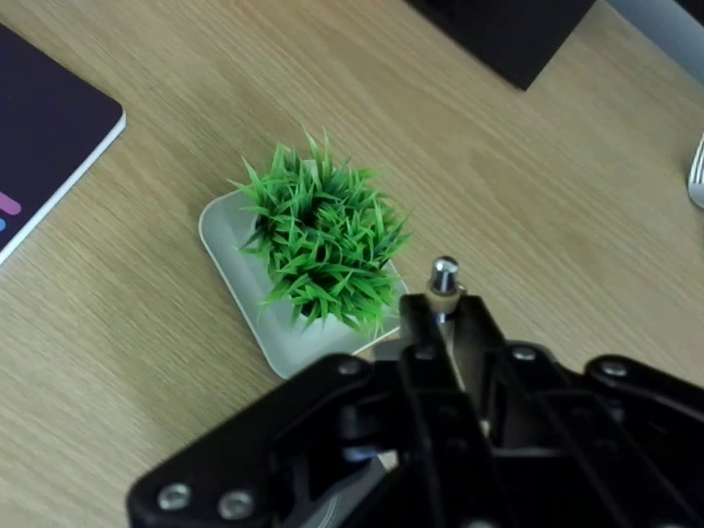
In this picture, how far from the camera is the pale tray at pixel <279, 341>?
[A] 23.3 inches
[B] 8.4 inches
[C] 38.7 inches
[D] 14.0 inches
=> D
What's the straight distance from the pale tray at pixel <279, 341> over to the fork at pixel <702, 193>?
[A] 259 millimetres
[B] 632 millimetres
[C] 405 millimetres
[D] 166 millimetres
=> C
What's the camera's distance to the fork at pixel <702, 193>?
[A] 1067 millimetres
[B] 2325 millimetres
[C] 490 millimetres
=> C
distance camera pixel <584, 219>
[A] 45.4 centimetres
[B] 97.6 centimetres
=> A
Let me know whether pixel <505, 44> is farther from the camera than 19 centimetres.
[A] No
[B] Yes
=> B
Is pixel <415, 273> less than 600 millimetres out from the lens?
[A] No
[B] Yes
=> B
